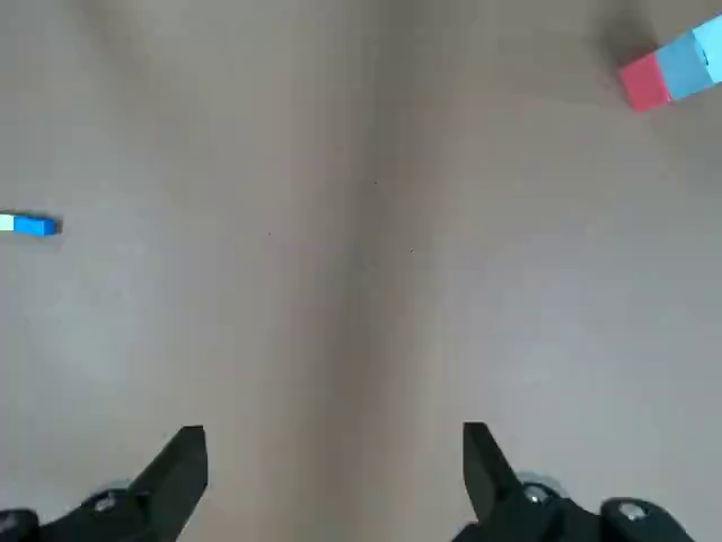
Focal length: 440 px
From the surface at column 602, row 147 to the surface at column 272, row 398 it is 53.4cm.
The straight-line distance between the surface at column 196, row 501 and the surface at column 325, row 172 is 47.9cm.
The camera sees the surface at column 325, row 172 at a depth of 56.6cm.
